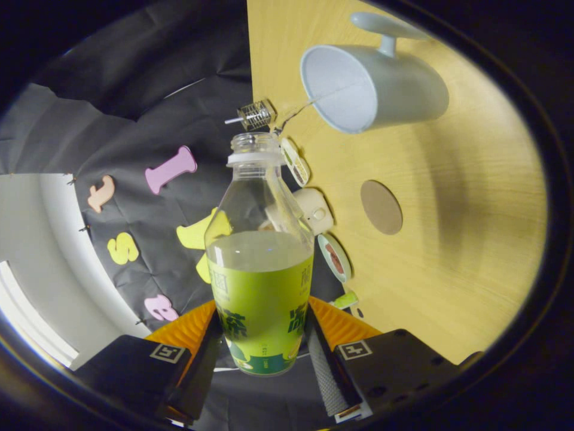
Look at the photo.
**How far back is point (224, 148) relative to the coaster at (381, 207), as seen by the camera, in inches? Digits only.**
18.0

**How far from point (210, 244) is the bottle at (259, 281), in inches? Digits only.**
1.2

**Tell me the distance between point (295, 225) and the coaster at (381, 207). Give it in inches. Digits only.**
11.8

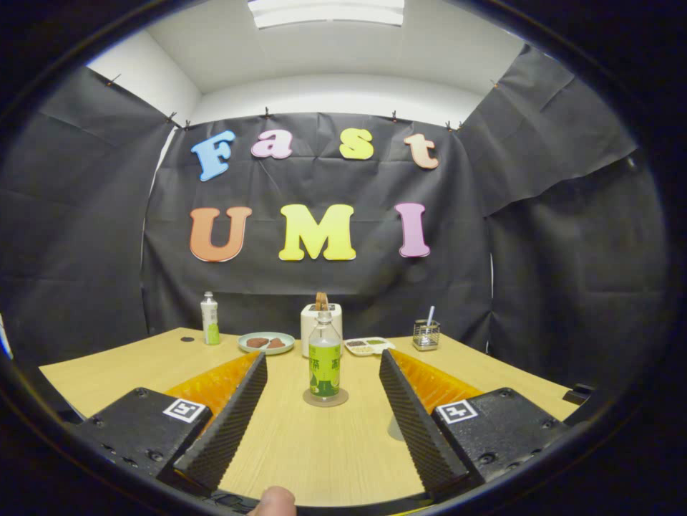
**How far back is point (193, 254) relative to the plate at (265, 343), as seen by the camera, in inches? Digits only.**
6.6

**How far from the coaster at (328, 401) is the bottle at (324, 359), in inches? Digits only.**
4.0

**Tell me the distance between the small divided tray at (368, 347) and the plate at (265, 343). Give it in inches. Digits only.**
13.7

